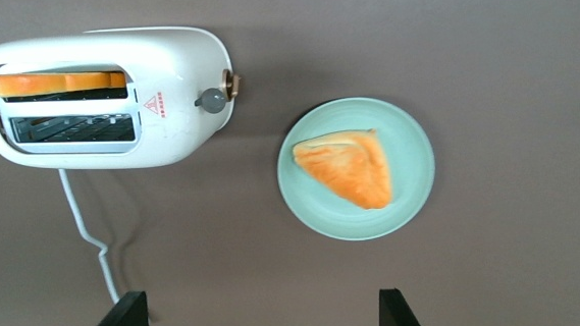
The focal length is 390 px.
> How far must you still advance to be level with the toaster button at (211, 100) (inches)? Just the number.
8.9
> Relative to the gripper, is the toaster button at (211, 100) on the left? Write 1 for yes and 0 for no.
1
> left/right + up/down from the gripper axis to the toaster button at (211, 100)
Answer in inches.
2.6 to the left, 2.9 up
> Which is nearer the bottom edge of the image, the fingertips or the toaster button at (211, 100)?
the fingertips
